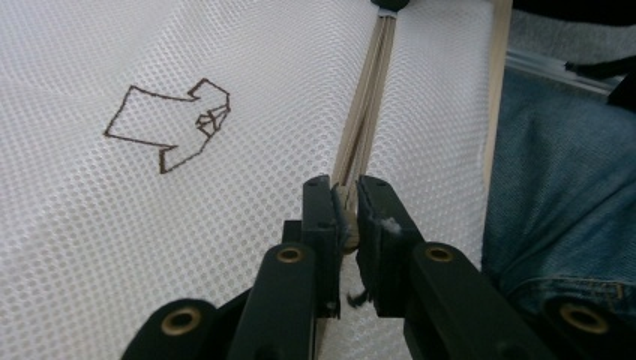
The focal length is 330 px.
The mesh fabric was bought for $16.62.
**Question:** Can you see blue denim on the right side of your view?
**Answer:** Yes, blue denim is visible on the right side.

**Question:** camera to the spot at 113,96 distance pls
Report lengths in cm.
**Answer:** 18.4 cm

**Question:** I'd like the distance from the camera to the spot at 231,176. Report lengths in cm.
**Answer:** 16.5 cm

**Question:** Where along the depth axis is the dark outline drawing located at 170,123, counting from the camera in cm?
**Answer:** 17.9 cm

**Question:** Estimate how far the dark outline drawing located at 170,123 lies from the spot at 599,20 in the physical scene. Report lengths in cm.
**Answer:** 166.3 cm

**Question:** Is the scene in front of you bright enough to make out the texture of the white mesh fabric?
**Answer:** Yes, bright enough.

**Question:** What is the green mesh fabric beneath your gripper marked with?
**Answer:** The mesh is white, with a dark outline drawing.

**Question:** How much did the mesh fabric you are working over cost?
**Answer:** The mesh fabric cost $16.62.

